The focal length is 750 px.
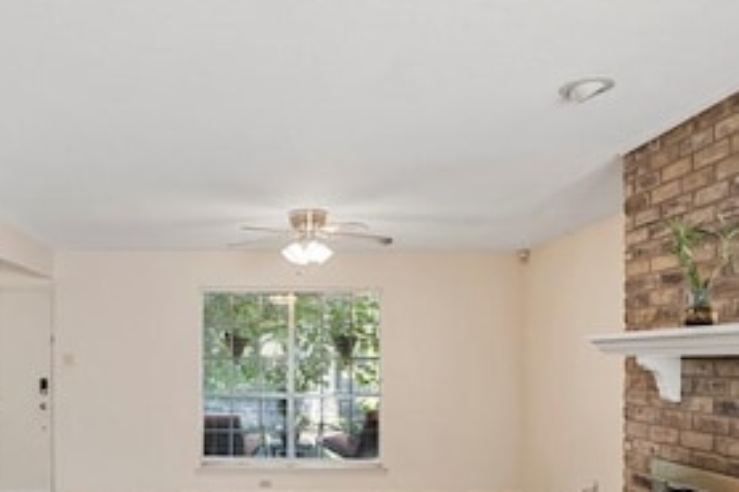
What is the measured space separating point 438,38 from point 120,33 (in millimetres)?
989

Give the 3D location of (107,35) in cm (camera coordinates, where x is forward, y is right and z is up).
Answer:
(238, -83, 65)

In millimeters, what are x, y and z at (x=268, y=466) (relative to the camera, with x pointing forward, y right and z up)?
(6837, -963, -2092)

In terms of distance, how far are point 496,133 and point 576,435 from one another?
11.4 feet

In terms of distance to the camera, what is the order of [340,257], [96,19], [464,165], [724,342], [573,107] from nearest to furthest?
[96,19]
[724,342]
[573,107]
[464,165]
[340,257]

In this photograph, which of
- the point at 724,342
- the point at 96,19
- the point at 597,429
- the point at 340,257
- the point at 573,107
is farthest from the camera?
the point at 340,257

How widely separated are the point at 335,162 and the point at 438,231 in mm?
2397

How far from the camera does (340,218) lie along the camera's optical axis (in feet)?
17.8

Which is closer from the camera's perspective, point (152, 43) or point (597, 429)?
point (152, 43)

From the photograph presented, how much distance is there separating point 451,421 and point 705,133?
435cm

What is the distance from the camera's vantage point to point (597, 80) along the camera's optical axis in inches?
118

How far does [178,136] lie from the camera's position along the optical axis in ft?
11.2

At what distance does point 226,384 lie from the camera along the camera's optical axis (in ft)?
22.8

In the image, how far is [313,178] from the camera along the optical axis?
13.8ft

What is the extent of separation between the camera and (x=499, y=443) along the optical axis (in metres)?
7.19

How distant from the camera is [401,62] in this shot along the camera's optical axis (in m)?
2.71

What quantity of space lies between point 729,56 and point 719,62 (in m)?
0.04

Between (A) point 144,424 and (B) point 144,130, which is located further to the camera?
(A) point 144,424

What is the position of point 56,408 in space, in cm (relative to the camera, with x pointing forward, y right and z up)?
(657, -293, -151)

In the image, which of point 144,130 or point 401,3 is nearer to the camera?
point 401,3

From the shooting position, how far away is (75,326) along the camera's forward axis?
22.0 ft

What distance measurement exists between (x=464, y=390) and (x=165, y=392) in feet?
9.25

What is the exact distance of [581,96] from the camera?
3.11 metres
